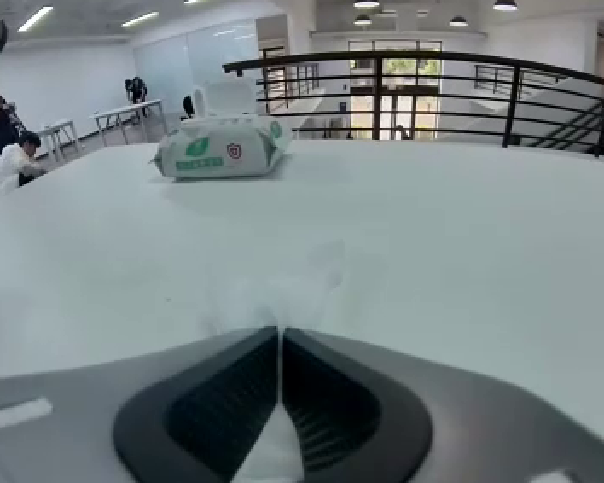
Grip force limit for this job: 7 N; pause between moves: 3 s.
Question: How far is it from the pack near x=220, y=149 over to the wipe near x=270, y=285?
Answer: 198 millimetres

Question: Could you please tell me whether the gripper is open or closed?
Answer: Closed, or very nearly

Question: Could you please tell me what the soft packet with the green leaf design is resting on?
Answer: The packet is on the white table.

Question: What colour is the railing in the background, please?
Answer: Black

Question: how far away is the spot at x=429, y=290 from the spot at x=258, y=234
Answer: Straight line: 137 millimetres.

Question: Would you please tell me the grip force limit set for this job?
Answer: 7 N

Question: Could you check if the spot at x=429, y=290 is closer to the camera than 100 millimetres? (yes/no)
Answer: No.

